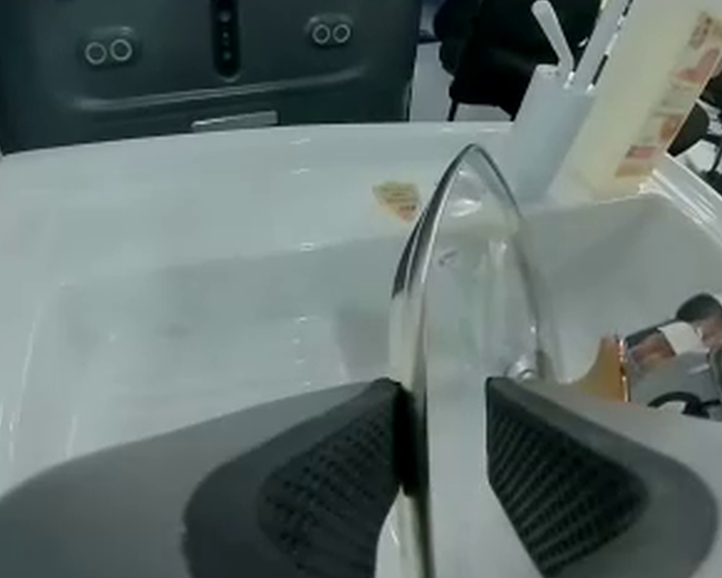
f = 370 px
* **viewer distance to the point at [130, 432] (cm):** 21.5
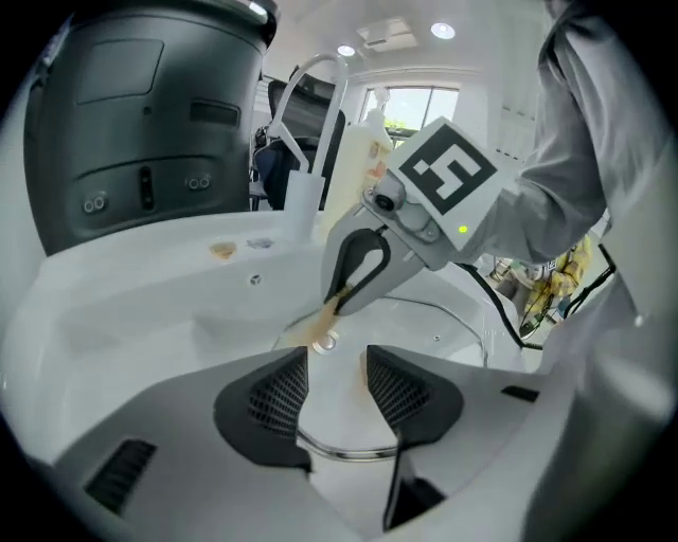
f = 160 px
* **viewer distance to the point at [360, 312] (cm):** 36.8
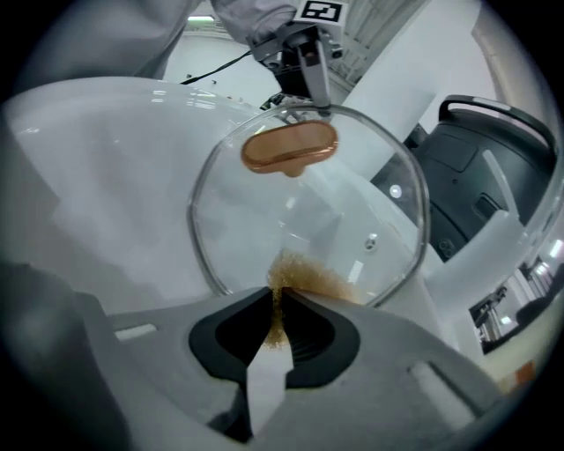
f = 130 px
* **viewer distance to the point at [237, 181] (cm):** 22.9
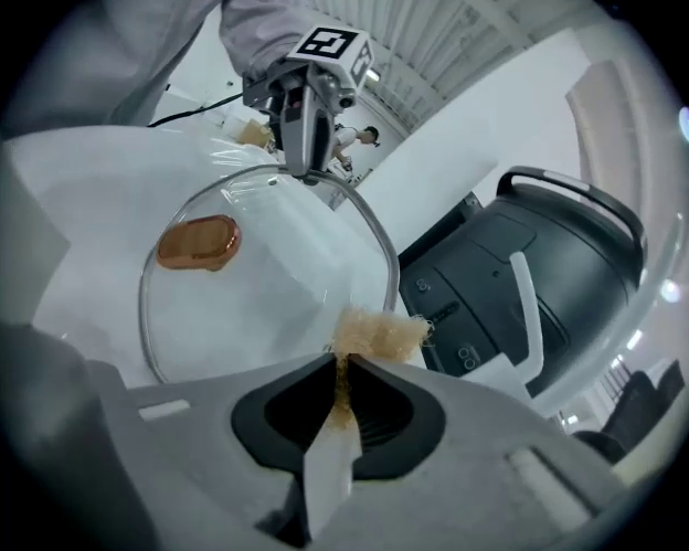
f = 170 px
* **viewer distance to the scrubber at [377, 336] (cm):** 11.6
